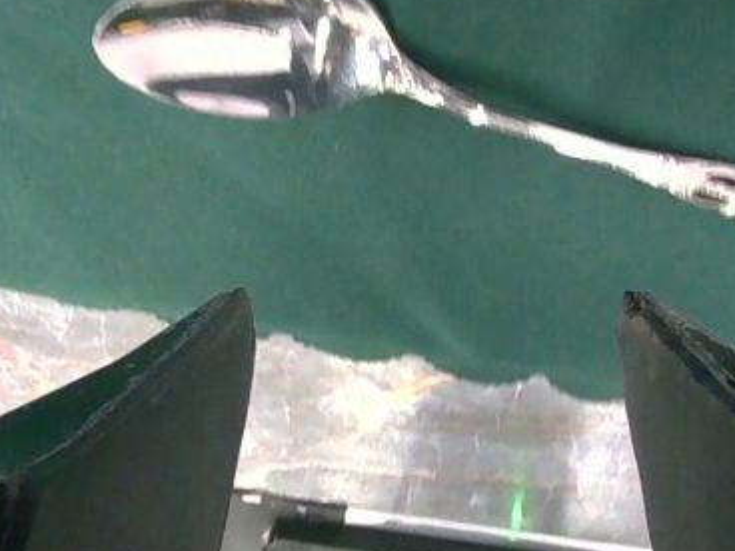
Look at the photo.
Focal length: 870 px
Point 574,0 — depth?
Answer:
The depth is 155 millimeters.
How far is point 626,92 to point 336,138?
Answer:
They're about 62 millimeters apart.
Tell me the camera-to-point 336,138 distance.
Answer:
Roughly 187 millimeters.
